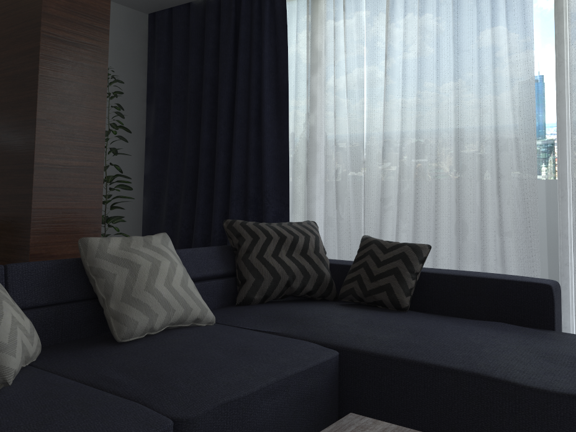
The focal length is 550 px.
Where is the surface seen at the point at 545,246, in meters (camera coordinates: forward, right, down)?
(3.19, 1.49, 0.17)

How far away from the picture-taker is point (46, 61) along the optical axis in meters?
3.07

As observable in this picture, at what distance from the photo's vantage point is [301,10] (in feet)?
13.3

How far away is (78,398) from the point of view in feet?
5.11

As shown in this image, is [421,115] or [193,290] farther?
[421,115]

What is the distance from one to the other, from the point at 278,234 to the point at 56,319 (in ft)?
4.10

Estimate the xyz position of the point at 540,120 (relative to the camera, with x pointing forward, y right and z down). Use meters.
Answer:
(3.18, 1.49, -0.56)

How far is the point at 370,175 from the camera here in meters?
3.73

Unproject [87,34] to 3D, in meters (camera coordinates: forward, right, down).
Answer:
(3.28, -1.23, -1.11)

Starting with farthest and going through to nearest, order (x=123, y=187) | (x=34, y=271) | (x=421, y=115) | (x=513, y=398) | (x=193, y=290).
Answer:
1. (x=123, y=187)
2. (x=421, y=115)
3. (x=193, y=290)
4. (x=34, y=271)
5. (x=513, y=398)

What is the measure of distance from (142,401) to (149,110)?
3.78 metres

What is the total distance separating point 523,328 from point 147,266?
1.61 m

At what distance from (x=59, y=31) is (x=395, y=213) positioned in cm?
237

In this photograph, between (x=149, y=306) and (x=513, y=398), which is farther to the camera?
(x=149, y=306)

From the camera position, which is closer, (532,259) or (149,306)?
(149,306)

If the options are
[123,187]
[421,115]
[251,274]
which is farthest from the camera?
[123,187]

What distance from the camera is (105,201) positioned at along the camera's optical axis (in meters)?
3.91

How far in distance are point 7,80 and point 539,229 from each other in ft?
10.7

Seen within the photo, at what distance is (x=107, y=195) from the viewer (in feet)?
13.3

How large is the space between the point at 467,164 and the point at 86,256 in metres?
2.27

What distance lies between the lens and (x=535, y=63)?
3.19 m

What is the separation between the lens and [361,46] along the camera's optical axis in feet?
12.3

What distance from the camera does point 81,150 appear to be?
329 cm
